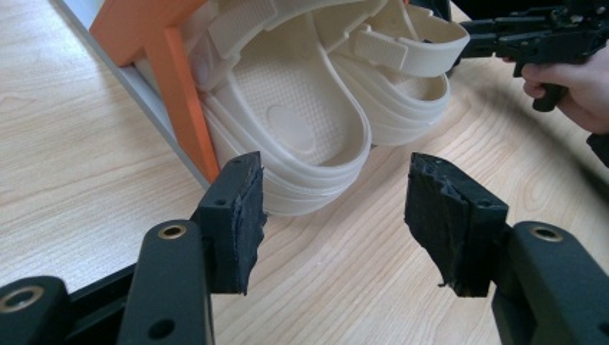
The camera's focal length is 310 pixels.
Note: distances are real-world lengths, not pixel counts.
distance point 152,102 to point 448,32: 22.3 cm.
Euclidean point 356,68–point 365,138: 7.2 cm.
camera depth of point 365,138: 18.6 cm.
